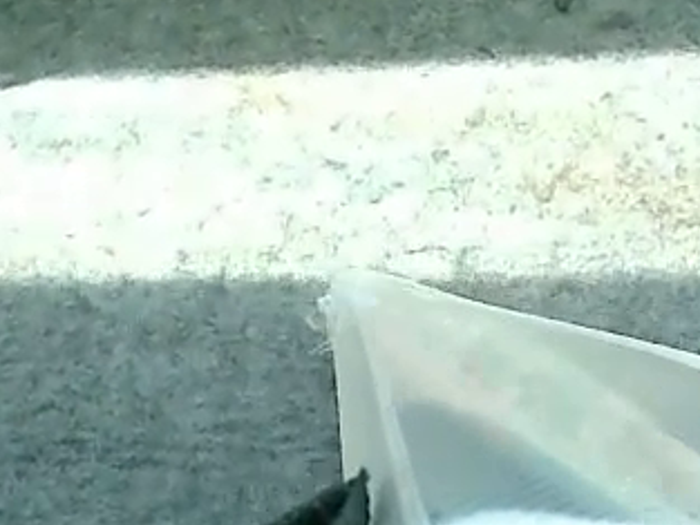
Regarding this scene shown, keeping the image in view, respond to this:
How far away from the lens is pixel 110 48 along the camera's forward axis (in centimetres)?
36.1

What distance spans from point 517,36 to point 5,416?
209 millimetres

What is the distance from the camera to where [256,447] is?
0.29 m

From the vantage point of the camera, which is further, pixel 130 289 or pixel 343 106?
pixel 343 106

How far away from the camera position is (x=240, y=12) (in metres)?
0.37

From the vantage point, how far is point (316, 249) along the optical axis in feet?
1.05

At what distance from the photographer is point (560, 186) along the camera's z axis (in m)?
0.33

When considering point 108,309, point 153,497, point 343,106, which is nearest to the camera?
point 153,497

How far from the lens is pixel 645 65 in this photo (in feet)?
1.15

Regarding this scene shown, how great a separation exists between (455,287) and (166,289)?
89 mm

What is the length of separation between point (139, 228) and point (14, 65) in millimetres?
79

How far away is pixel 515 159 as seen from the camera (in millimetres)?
334

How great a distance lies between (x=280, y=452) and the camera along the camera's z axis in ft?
0.95

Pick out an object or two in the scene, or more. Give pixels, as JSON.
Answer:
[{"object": "white pouch", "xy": [660, 450]}]

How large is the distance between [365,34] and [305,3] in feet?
0.08

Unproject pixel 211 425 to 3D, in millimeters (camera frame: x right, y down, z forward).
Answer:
(-40, 48, 295)

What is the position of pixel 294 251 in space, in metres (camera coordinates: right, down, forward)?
(-0.018, -0.003, 0.321)
